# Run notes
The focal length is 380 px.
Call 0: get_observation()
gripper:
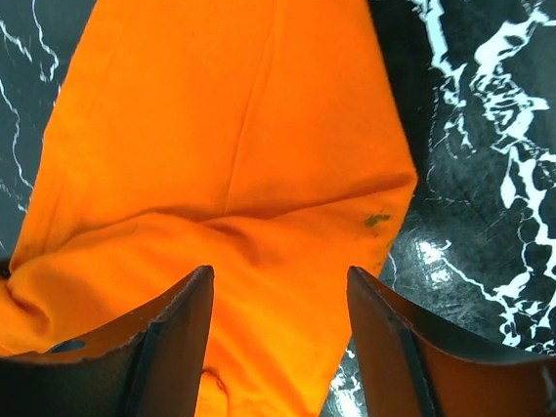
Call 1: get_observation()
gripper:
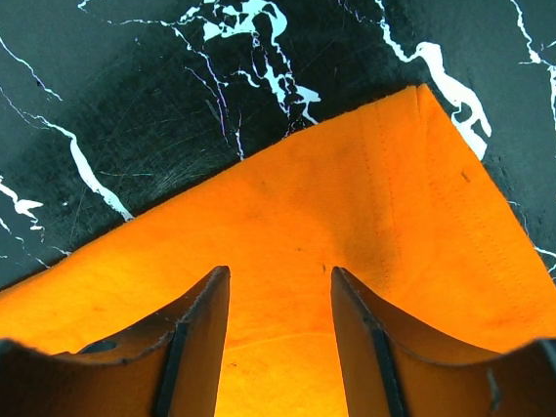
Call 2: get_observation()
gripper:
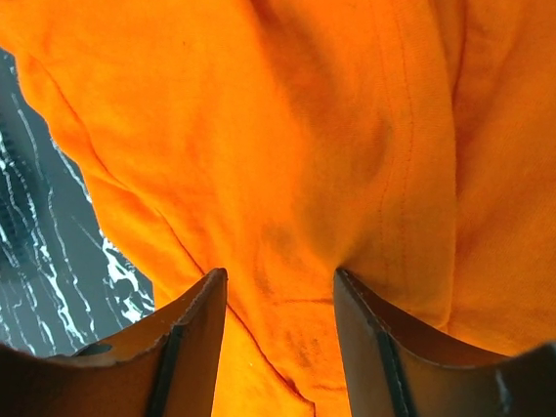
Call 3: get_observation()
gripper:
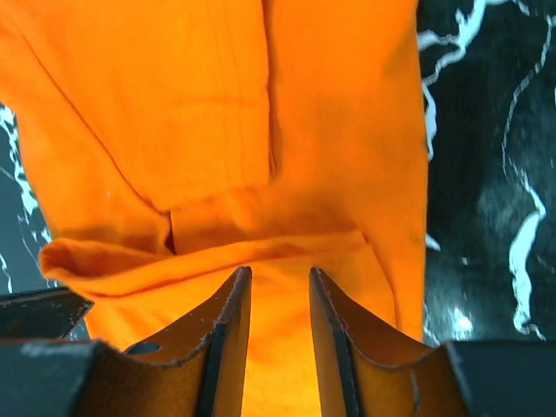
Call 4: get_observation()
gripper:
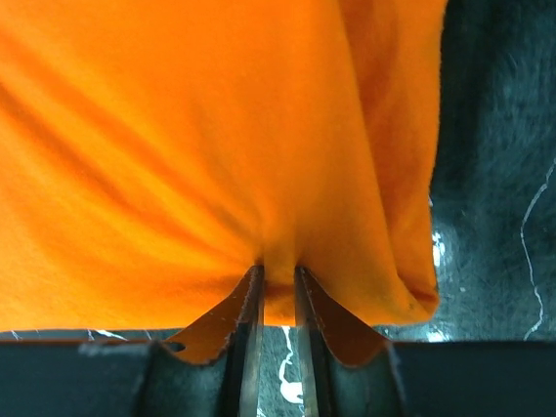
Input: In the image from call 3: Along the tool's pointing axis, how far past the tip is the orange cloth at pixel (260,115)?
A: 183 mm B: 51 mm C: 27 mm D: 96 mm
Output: B
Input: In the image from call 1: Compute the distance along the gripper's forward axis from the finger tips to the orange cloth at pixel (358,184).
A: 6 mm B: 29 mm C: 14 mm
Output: B
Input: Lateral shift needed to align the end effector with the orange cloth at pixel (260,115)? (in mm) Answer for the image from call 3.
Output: 7 mm left
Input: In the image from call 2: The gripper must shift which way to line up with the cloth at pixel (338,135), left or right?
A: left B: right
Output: B
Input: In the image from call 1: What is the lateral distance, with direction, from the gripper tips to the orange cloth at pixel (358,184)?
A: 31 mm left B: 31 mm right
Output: B
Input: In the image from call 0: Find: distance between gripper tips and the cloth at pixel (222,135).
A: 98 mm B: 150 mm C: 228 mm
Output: A
